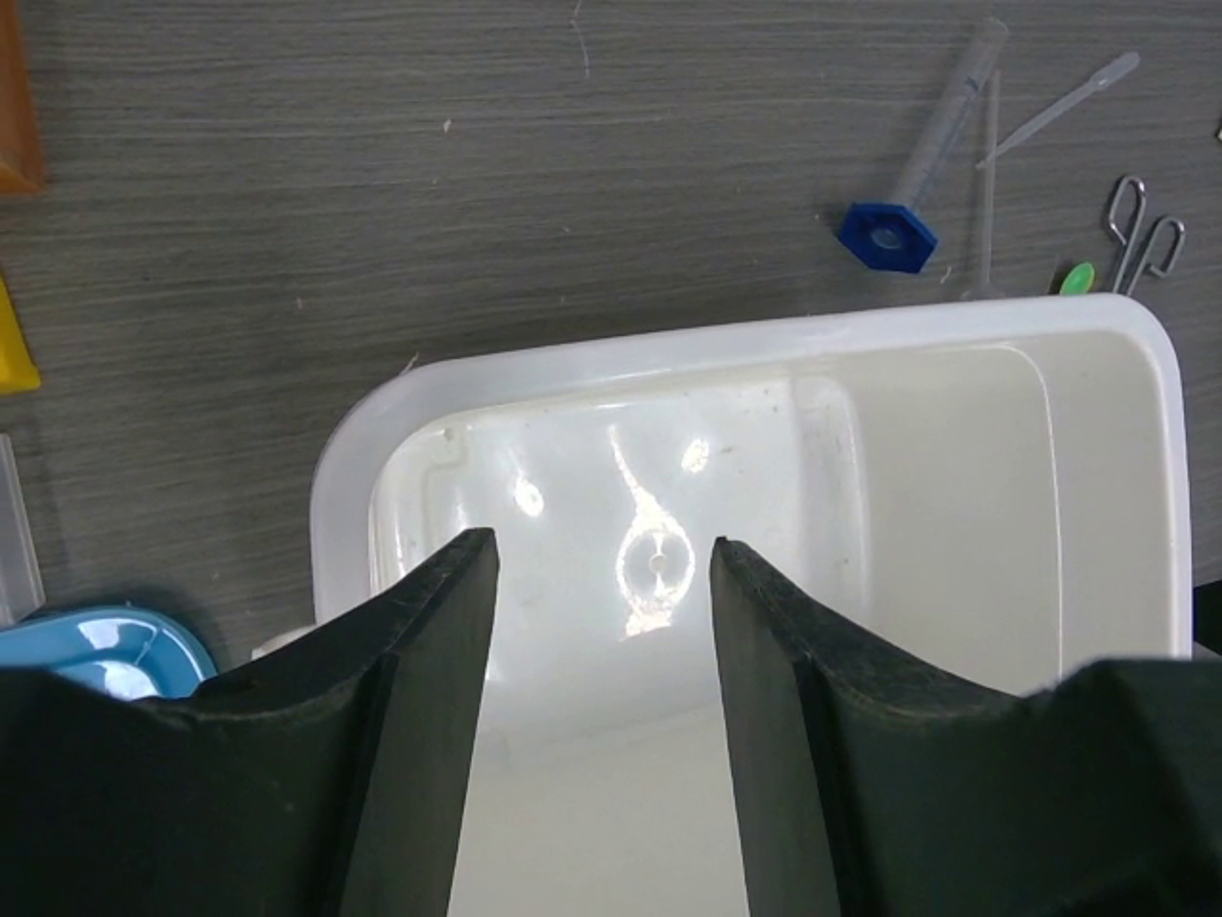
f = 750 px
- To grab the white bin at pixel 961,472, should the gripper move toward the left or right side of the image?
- right
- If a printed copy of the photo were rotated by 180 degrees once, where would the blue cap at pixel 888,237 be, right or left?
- left
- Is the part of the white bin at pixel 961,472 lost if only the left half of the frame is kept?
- yes
